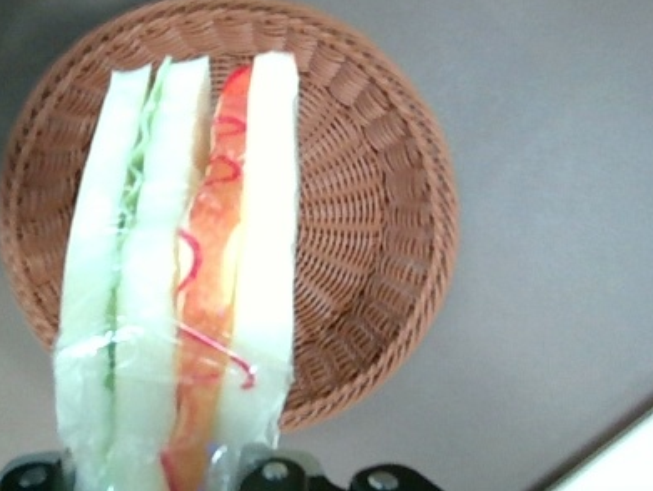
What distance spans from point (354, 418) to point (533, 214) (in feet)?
0.68

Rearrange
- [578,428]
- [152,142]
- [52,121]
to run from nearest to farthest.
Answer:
1. [152,142]
2. [52,121]
3. [578,428]

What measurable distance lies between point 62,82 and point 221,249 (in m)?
0.29

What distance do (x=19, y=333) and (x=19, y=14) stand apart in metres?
0.24

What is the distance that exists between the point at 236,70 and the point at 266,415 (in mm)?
92

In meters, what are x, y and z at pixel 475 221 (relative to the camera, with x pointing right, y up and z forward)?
(0.106, 0.018, 0.481)

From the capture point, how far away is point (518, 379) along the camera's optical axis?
522 mm

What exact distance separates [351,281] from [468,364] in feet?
0.39

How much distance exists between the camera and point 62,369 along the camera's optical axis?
124 millimetres

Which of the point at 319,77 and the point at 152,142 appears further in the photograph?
the point at 319,77

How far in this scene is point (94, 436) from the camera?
12.0 cm

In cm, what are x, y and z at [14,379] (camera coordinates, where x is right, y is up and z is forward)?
(-24.5, -10.6, 49.1)

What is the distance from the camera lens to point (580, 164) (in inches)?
18.69

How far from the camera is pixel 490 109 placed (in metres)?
0.46

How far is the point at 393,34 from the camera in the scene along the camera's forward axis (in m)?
0.44

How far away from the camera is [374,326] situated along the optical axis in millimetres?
459

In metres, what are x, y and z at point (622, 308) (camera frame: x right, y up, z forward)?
(0.218, -0.045, 0.510)

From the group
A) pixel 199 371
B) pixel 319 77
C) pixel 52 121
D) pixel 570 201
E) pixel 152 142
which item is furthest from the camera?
pixel 570 201

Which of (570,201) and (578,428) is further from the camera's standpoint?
(578,428)

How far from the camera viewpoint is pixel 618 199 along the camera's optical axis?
0.48 meters

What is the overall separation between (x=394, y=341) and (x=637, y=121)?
22.8cm

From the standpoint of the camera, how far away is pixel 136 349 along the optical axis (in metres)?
0.12
